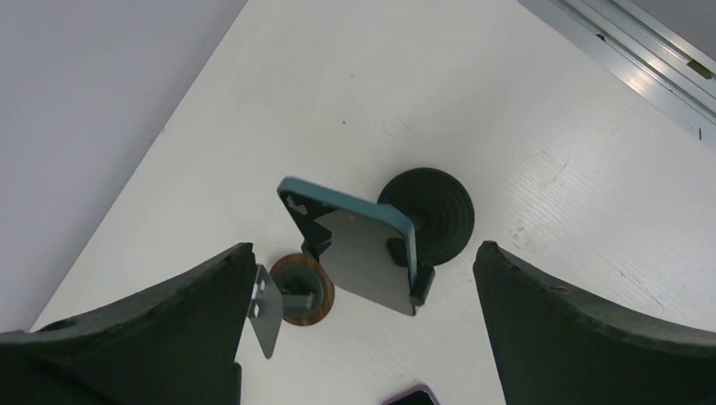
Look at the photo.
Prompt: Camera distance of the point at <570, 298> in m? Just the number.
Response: 0.089

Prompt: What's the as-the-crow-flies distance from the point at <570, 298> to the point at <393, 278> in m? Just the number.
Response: 0.149

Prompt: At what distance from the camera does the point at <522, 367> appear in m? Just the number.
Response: 0.103

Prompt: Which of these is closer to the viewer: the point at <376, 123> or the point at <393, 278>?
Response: point at <393, 278>

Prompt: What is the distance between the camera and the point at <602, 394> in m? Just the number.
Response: 0.067

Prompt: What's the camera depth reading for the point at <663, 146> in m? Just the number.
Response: 0.375

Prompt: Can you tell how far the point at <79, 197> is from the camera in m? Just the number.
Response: 0.609

